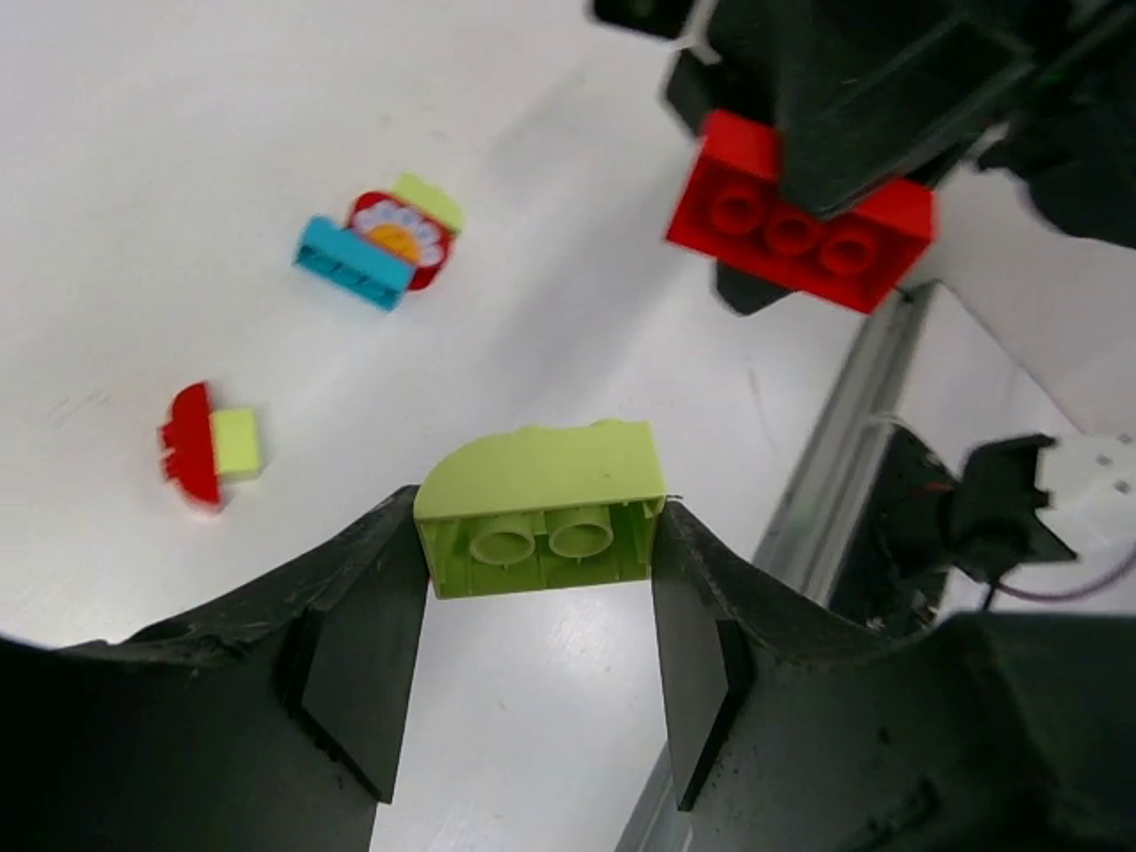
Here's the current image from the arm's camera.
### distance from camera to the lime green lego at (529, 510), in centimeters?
13.3 centimeters

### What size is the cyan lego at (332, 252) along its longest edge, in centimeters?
6.3 centimeters

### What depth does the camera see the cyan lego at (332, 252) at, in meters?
0.395 meters

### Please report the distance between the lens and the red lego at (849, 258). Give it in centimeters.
18.8 centimeters

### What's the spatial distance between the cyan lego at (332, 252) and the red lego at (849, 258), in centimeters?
30.0 centimeters

